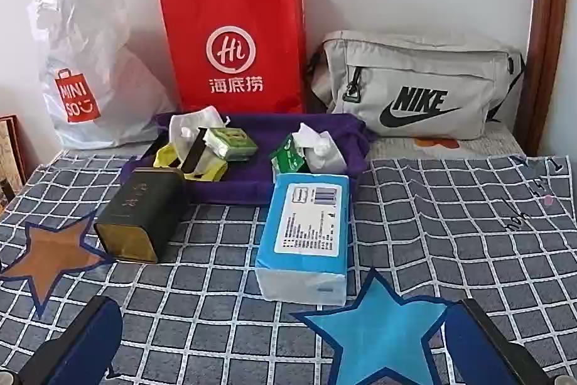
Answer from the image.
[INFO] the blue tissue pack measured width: 9cm
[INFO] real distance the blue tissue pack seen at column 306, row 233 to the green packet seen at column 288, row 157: 19cm
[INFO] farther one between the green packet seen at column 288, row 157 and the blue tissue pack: the green packet
